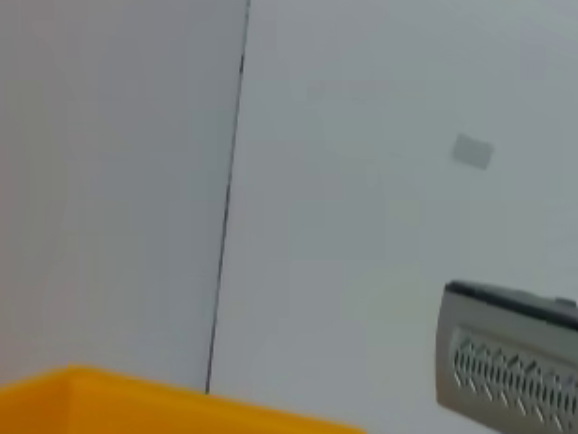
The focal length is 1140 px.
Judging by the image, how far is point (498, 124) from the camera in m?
0.90

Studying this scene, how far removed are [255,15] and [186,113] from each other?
13.0 cm

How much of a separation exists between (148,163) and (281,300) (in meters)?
0.20

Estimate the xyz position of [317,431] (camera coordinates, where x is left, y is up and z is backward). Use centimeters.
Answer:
(-1.5, -11.4, -59.9)

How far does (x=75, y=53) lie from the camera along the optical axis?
0.70 meters

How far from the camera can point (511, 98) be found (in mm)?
892

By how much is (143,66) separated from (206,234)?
0.633ft

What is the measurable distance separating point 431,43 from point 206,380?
34.1 cm

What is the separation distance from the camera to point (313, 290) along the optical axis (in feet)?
3.12

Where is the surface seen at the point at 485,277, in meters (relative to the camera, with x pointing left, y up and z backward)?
(-0.157, -0.049, -0.908)

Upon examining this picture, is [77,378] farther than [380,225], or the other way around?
[380,225]

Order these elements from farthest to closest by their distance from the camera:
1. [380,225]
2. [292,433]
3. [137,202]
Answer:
1. [380,225]
2. [137,202]
3. [292,433]

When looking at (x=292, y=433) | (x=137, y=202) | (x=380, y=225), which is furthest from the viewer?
(x=380, y=225)

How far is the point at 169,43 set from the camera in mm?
824

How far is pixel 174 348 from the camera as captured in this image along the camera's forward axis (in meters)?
0.91

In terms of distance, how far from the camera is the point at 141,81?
0.79 metres

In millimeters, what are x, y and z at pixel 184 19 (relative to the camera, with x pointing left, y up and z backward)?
(76, 142, -838)

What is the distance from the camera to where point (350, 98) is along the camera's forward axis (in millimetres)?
930

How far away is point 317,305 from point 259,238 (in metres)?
0.07

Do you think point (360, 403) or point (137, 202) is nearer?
point (137, 202)

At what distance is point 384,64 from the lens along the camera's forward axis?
0.92 meters

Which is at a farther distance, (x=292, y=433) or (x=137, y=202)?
(x=137, y=202)

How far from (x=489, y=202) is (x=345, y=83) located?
0.497 ft
